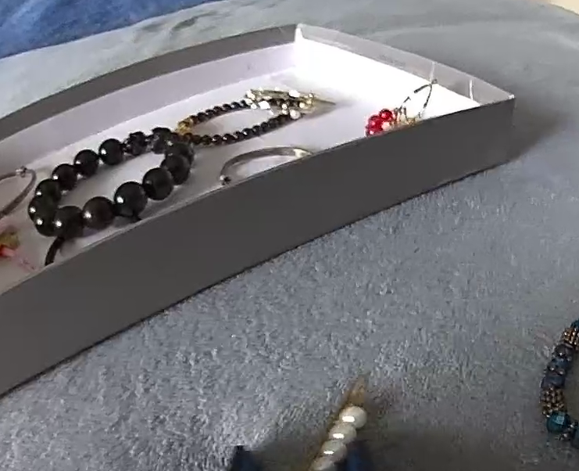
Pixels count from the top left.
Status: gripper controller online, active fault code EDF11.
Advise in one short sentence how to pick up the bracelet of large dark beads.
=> Grip it gently by a bead or two and lift slowly so the string isn't strained.
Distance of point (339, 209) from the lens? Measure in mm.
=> 180
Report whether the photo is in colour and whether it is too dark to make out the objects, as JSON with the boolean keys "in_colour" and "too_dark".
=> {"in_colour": true, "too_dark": false}
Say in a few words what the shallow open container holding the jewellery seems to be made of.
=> Cardboard, by the look of it
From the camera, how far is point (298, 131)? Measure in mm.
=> 260
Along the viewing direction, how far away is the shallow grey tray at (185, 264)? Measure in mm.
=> 152
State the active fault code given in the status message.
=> EDF11
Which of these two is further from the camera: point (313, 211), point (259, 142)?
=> point (259, 142)
